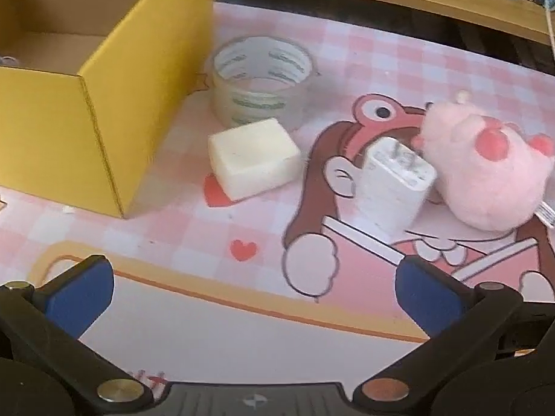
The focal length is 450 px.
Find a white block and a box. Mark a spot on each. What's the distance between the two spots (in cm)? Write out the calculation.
White block: pixel (255, 157), depth ≈ 29.8 cm
Box: pixel (101, 61), depth ≈ 22.5 cm
Offset across the image ≈ 9.6 cm
Depth offset = 29.8 − 22.5 = 7.3 cm
Total distance = √(offset across the image² + depth offset²) = √(9.6² + 7.3²) = 12.1 cm
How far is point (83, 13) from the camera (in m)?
0.43
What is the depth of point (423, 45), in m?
0.46
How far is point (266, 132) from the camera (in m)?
0.32
